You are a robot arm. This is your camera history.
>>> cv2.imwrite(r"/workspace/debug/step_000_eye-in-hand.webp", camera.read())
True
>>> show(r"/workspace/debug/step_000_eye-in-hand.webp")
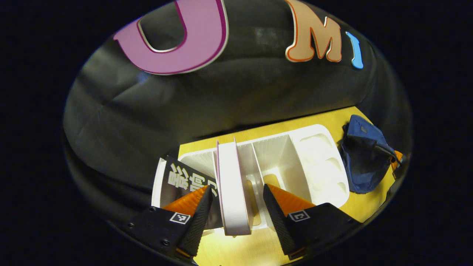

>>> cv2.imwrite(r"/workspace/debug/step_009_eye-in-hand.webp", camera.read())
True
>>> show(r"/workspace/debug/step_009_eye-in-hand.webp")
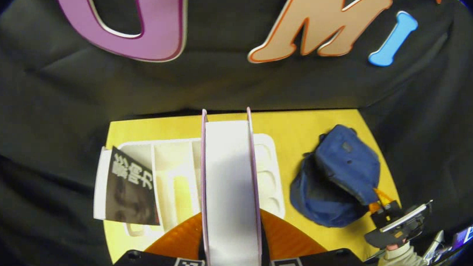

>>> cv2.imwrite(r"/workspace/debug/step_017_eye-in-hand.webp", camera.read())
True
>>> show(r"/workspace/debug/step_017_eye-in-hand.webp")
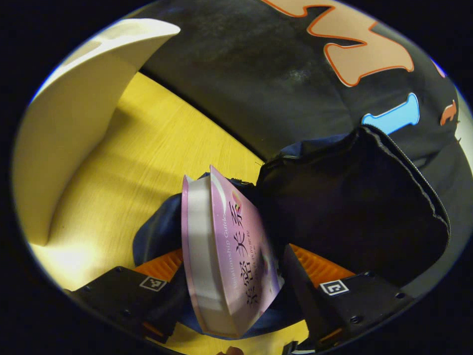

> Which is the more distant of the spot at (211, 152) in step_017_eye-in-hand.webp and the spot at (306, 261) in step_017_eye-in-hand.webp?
spot at (211, 152) in step_017_eye-in-hand.webp
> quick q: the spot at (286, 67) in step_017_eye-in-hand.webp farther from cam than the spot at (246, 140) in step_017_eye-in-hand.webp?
no
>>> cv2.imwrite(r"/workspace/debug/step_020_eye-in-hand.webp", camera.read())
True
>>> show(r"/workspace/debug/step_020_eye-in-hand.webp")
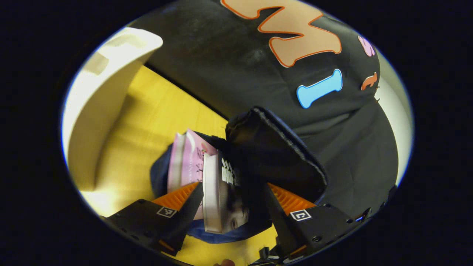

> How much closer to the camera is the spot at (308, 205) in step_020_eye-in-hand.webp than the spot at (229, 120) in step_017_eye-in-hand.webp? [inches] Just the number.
13
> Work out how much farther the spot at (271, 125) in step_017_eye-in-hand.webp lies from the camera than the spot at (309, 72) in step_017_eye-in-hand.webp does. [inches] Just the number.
6
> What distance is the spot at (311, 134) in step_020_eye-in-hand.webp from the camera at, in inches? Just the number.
21
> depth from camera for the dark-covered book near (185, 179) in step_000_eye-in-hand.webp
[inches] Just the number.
7
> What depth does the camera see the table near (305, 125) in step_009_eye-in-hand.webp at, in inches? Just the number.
28
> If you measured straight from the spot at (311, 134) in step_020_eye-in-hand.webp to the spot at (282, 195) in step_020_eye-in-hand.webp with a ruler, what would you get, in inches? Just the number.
22
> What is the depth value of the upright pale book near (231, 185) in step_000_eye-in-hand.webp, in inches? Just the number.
5
